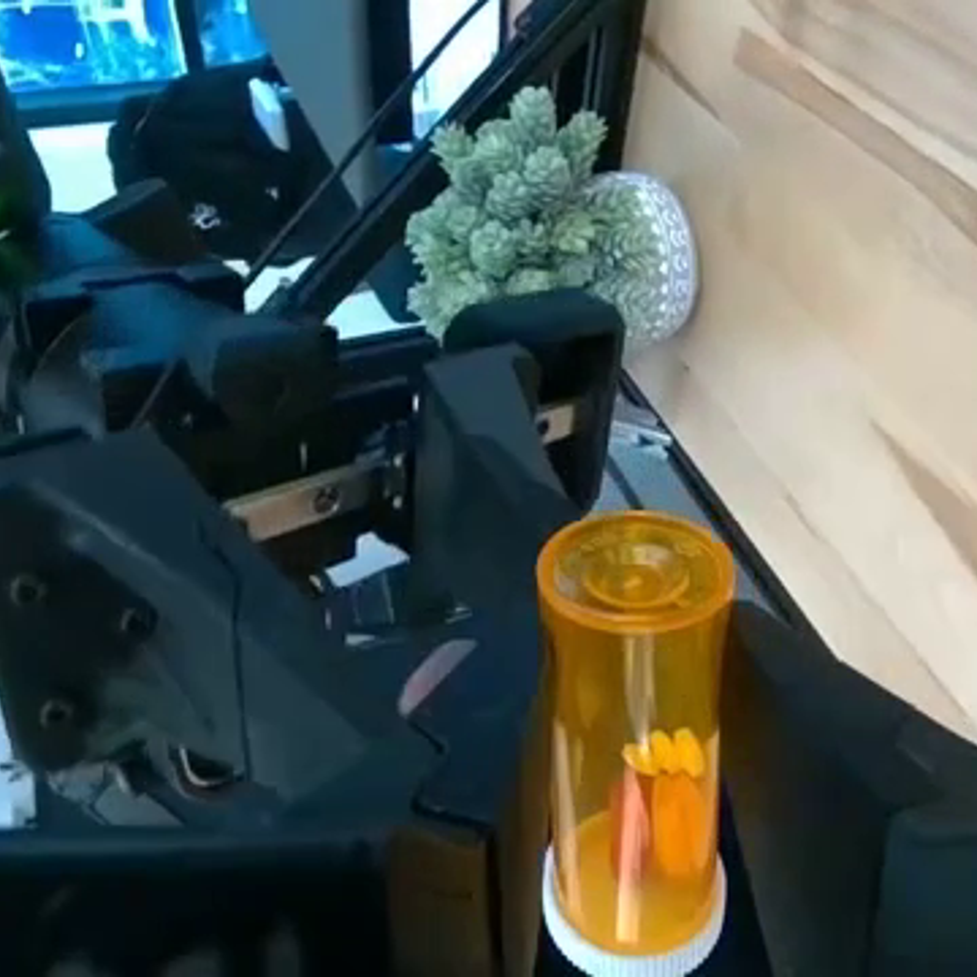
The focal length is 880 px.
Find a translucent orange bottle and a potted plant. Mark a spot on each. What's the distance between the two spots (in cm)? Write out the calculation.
Translucent orange bottle: at (636, 579), depth ≈ 10.0 cm
Potted plant: at (533, 226), depth ≈ 40.3 cm
Offset in the image plane ≈ 13.2 cm
Depth offset = 40.3 − 10.0 = 30.3 cm
Distance = √(offset in the image plane² + depth offset²) = √(13.2² + 30.3²) = 33.1 cm
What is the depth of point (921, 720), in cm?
7.3
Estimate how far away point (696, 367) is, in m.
0.49
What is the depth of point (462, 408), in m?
0.14
